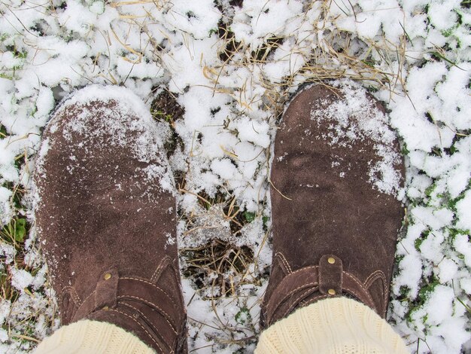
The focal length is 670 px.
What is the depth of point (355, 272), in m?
0.510
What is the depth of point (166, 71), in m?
0.535
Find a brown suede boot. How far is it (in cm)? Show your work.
Location: (333, 202)
Endpoints: (324, 297), (344, 82)
Span in pixels = sqrt((344 - 324)^2 + (297 - 82)^2) = 216 px
Physical span ≈ 17.0 cm
Distance = focal length * physical span / span in pixels = 670 * 17.0 / 216 = 52.7 cm
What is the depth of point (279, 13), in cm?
52.1
